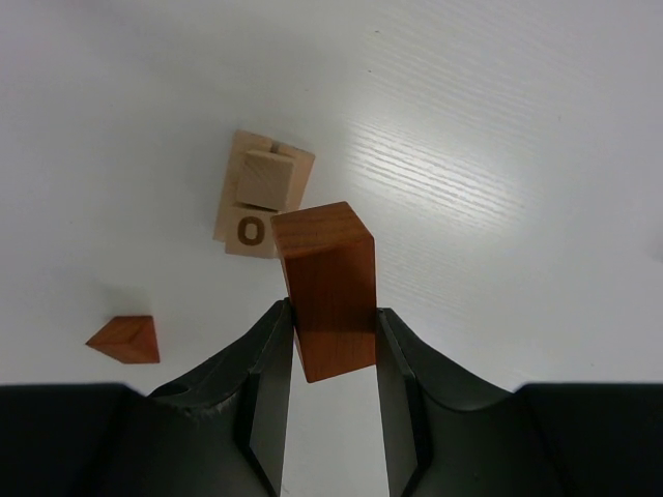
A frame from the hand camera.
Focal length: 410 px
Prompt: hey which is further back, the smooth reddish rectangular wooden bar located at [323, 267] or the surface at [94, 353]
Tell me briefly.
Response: Farther: the surface at [94, 353]

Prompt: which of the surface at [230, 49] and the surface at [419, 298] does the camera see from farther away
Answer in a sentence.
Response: The surface at [419, 298] is further away.

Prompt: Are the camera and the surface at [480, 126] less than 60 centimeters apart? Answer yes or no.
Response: Yes

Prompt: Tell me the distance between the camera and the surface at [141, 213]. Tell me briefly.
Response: Depth: 28.4 centimeters.

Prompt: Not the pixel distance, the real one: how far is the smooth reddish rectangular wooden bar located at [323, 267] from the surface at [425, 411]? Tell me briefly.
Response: Estimated: 7.2 centimeters.

